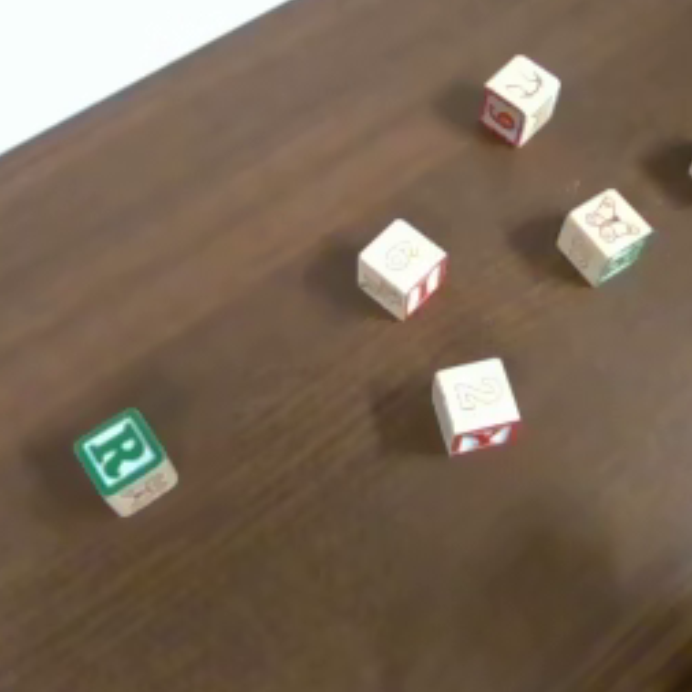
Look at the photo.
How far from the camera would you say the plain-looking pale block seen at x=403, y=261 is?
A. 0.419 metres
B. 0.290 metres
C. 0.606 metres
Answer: A
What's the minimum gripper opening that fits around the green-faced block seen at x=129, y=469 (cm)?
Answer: 3.1 centimetres
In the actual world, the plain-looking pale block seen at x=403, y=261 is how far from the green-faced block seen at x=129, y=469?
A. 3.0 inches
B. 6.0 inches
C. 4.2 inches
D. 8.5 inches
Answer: B
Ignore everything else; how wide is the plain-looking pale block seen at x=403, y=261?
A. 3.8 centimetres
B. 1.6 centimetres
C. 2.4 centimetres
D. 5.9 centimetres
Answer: A
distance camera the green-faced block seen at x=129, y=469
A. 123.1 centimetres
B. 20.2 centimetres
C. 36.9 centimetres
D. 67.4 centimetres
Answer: C
